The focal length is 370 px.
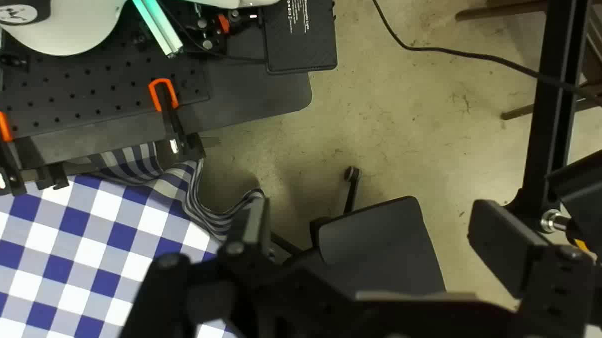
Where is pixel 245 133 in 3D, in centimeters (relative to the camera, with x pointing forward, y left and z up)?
(138.6, 21.1, 13.3)

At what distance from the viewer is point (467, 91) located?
149.2cm

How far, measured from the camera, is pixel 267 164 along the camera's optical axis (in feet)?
4.621

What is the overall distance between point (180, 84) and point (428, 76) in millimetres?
1223

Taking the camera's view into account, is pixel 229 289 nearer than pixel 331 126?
Yes

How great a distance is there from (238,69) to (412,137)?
1.118 meters

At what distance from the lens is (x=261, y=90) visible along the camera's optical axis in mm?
504

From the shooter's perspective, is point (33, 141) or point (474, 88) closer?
point (33, 141)

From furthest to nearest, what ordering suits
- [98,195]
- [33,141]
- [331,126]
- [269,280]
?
1. [331,126]
2. [98,195]
3. [33,141]
4. [269,280]

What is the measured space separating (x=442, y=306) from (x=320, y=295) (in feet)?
0.110

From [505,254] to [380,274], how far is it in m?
0.857

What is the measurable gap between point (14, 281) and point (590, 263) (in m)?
0.797

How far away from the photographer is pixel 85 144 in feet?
1.552

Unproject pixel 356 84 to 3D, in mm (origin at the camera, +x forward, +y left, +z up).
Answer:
(1425, -214, 327)

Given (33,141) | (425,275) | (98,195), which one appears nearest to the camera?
(33,141)

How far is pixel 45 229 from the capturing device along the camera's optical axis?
0.625m

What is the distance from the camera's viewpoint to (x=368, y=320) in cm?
8.0

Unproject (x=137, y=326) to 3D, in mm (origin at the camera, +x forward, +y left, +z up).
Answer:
(83, 37, -36)

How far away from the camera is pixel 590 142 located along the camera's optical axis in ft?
5.312

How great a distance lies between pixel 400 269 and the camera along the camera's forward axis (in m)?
0.955

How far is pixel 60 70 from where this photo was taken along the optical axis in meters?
0.434

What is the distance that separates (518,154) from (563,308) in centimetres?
169.4
